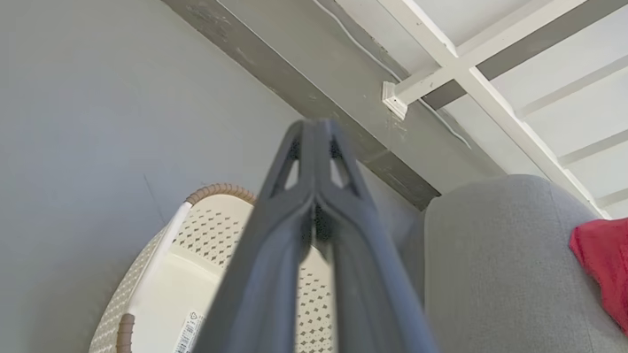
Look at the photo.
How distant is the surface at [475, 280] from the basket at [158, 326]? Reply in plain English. I'd say 43.8 cm.
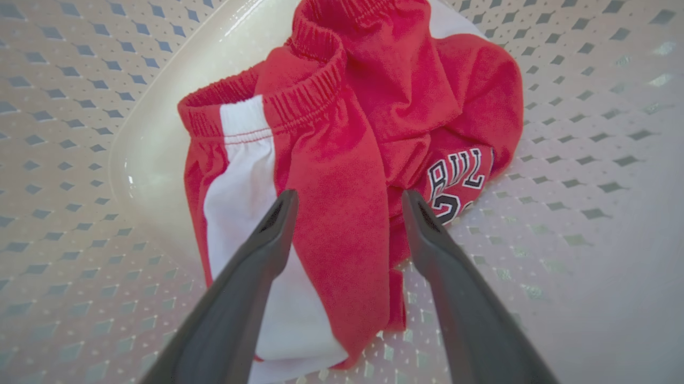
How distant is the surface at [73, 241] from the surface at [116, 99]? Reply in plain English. I'd say 7.4 cm.
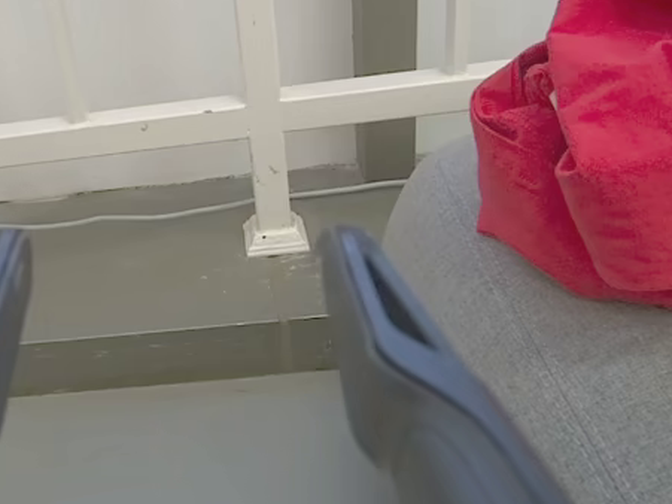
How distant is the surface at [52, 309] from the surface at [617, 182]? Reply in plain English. I'd say 65.3 cm.
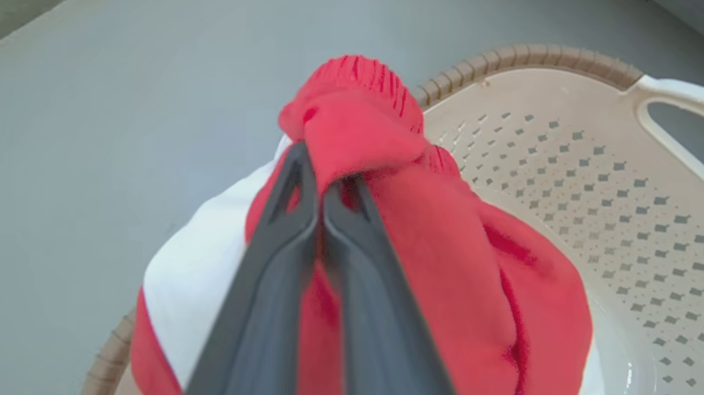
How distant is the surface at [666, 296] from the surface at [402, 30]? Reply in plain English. I'd say 27.4 cm.
